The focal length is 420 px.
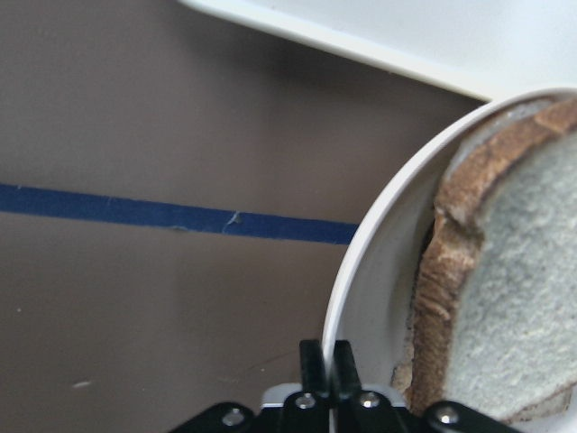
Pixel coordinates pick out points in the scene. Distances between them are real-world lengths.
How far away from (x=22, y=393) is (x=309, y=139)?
15.2cm

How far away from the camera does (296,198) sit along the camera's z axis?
17.5 cm

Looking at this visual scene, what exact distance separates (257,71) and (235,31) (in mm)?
16

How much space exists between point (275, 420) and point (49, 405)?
0.111 metres

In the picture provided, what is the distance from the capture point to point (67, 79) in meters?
0.140

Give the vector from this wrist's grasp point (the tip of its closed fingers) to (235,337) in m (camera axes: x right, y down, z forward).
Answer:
(-0.037, -0.005, 0.023)

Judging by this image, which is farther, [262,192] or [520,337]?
[262,192]

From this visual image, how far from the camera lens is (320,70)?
164 millimetres

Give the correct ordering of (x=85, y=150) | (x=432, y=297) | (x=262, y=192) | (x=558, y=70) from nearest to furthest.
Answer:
(x=432, y=297)
(x=85, y=150)
(x=262, y=192)
(x=558, y=70)

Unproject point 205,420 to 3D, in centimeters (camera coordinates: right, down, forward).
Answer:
(-2.1, 5.1, 10.5)

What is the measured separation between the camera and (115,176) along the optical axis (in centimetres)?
15.3

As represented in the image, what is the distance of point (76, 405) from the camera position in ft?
0.561

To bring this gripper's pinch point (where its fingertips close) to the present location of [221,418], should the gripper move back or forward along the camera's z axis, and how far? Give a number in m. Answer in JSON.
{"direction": "back", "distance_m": 0.056}

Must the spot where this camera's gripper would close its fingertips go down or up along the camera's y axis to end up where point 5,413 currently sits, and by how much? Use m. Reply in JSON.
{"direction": "down", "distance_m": 0.020}

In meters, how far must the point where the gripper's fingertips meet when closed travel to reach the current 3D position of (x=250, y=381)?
0.047

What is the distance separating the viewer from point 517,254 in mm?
123

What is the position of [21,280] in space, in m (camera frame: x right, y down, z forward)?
(-0.099, 0.023, 0.153)

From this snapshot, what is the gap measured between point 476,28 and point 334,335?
0.140 meters

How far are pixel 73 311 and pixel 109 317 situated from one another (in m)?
0.013

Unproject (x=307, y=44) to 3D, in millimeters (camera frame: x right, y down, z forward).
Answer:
(6, -63, 153)

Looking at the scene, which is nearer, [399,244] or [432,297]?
[432,297]

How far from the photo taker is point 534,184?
0.371 feet

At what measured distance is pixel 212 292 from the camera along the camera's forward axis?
17.5 centimetres

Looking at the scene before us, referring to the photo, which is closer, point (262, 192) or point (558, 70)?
point (262, 192)

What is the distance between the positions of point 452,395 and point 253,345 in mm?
84

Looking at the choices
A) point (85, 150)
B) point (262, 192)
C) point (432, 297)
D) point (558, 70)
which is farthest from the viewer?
point (558, 70)

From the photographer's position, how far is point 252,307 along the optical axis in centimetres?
18.2
